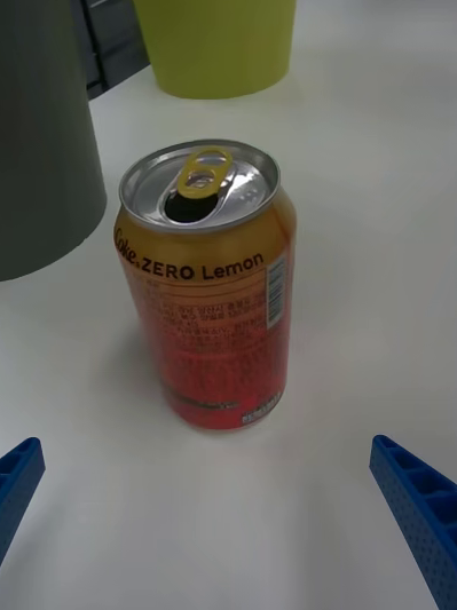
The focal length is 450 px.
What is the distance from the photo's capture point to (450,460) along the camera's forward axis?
208 mm

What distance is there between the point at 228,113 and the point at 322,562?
0.42 m

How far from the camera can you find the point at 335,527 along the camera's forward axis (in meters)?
0.19

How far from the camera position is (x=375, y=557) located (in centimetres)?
18.2

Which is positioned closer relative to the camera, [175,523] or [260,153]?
[260,153]

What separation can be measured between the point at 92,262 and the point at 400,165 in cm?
26.1

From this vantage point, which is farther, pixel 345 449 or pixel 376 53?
pixel 376 53

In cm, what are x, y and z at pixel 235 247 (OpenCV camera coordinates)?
(0.2, -1.8, 14.2)

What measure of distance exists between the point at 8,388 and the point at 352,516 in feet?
0.63

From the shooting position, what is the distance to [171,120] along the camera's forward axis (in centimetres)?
46.6

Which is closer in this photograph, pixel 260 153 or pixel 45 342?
pixel 260 153

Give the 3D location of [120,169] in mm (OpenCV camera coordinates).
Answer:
(-97, -122, 406)

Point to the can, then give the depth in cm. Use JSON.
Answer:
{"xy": [211, 298], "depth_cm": 14.9}

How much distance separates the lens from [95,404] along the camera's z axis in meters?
0.24

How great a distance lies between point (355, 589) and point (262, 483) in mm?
55

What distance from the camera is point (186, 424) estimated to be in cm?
22.8

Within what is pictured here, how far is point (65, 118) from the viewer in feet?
0.94

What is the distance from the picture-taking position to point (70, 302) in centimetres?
29.3
